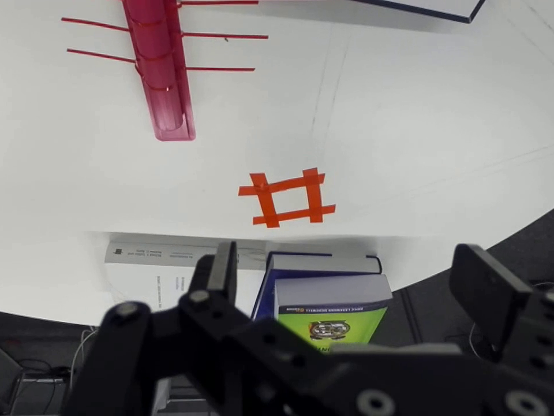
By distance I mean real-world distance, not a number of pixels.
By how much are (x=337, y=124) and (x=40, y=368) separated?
369.9 centimetres

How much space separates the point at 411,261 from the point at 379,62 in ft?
1.295

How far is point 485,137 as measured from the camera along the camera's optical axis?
46.7 centimetres

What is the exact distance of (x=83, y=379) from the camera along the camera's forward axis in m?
0.082

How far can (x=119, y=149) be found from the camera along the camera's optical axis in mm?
447

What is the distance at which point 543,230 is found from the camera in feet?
6.263

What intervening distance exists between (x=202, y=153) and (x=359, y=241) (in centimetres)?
29.3

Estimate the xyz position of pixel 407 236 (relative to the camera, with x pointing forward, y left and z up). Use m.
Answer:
(0.617, -0.201, -0.044)

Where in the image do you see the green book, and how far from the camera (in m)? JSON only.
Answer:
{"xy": [336, 312], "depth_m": 0.623}

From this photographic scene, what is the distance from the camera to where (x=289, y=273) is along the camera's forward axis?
62.2 cm

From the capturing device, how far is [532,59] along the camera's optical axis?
1.288 ft

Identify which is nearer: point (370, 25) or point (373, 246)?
point (370, 25)

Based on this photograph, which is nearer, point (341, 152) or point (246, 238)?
point (341, 152)

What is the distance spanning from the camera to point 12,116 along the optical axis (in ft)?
1.320

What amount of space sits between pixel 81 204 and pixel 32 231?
0.103 m

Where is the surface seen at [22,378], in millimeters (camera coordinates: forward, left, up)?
(3161, 2073, -1387)

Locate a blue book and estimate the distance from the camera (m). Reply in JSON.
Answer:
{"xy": [319, 264], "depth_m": 0.630}

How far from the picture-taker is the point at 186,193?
0.512 m
